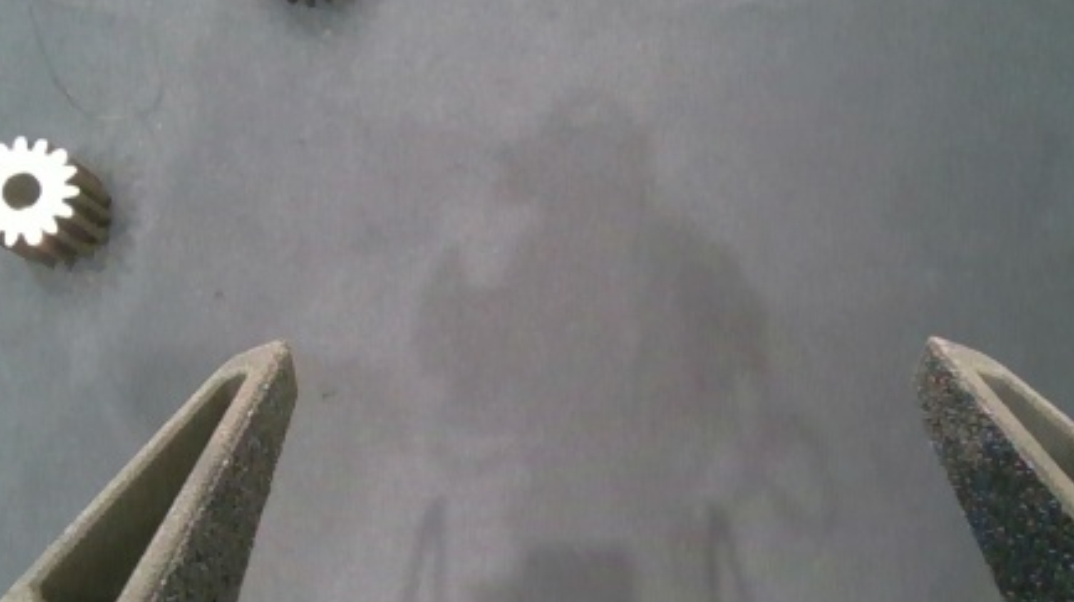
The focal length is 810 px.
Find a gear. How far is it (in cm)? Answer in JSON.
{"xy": [38, 201], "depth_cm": 29.4}
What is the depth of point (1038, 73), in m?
0.325
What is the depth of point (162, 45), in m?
0.329
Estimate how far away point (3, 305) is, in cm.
31.5
